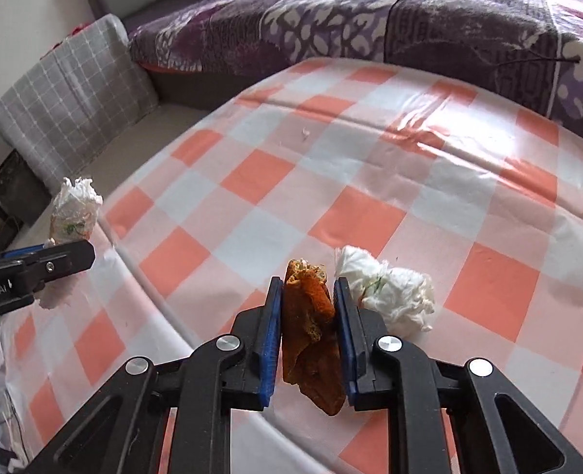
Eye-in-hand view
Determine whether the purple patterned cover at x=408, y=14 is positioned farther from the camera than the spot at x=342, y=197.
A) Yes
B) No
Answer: A
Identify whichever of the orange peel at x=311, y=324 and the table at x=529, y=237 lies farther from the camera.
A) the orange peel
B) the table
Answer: B
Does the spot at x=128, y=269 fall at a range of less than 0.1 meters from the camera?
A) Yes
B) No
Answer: B
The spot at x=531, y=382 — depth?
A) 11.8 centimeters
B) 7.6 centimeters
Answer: A
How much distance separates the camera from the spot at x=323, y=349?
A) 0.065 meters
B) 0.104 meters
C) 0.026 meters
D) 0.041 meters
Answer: B
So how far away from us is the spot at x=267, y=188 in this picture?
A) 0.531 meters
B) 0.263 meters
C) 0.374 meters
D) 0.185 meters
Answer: B
